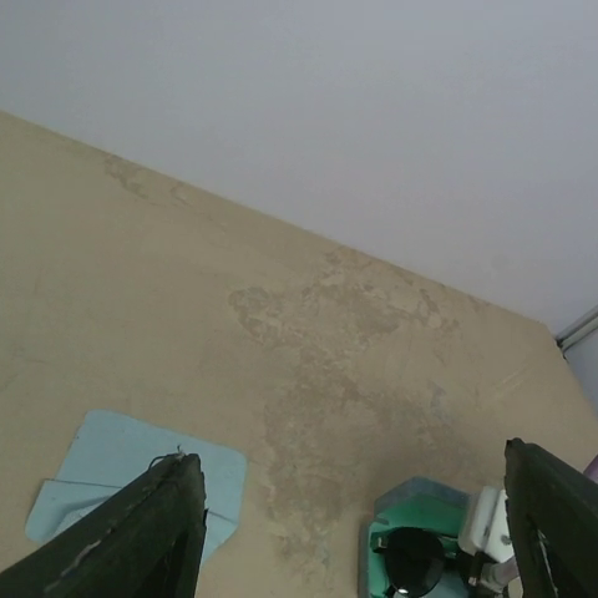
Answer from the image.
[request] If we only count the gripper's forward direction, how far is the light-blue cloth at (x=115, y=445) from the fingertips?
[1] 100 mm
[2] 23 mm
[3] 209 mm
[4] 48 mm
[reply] 3
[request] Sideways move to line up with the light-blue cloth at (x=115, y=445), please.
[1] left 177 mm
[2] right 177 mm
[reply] 1
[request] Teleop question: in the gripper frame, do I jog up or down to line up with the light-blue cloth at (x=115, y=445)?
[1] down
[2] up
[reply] 1
